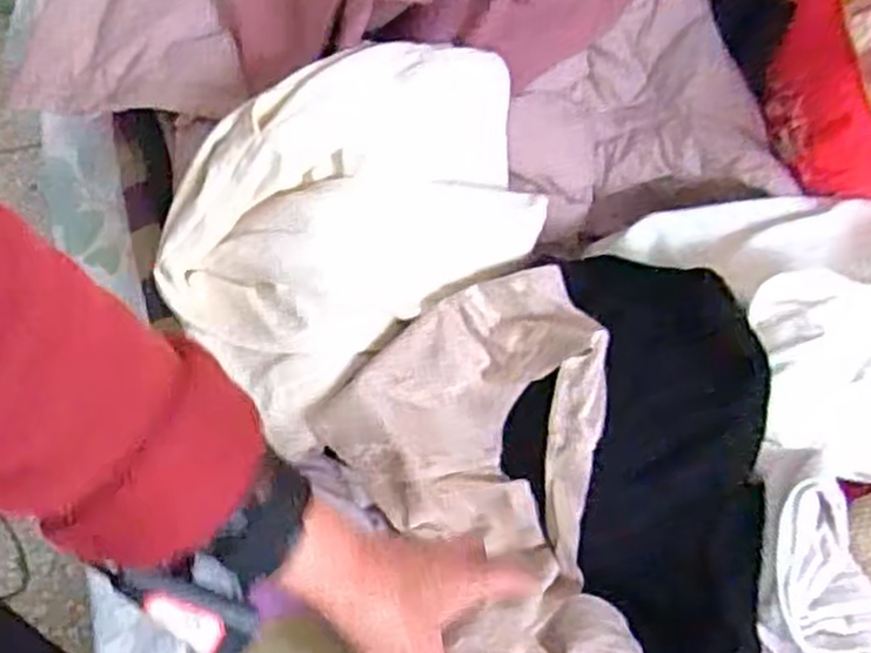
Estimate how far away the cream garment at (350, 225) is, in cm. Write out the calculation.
Opposite edges: (198, 342), (501, 58)
Physical size ≈ 29.8 cm
Size in the image = sqrt((501 - 198)^2 + (342 - 58)^2) = 415 px
Focal length ≈ 870 px
Depth = focal length * physical size / size in the image = 870 * 29.8 / 415 = 62.5 cm
